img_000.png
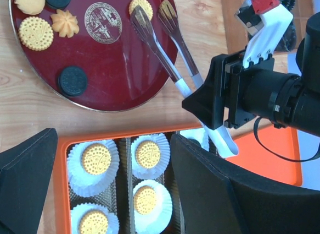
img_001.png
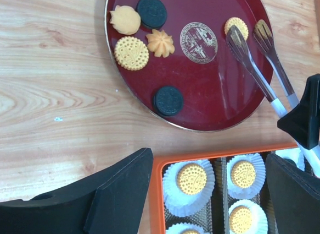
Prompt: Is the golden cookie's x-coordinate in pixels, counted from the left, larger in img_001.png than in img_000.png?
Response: Yes

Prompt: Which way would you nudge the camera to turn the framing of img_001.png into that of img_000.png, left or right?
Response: Right

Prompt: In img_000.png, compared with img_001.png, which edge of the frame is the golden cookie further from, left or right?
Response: Right

